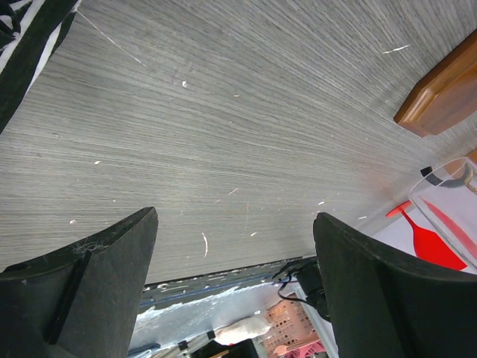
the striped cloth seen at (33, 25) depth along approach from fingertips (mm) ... 25
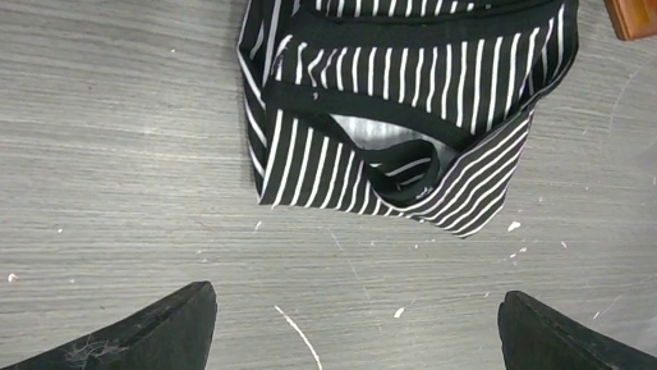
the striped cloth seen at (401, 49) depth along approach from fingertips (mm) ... 146
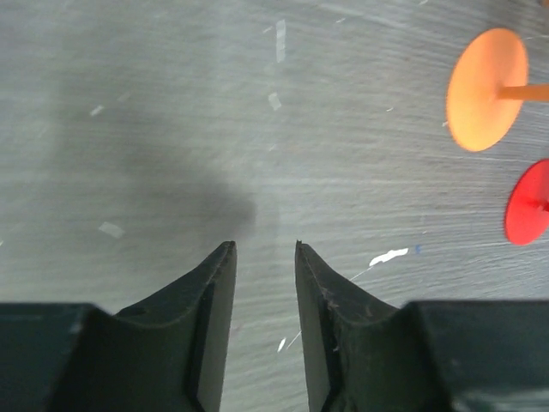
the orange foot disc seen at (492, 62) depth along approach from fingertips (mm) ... 122
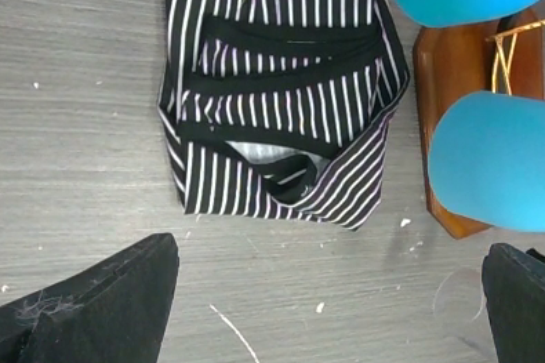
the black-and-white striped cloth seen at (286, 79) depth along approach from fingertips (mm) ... 226
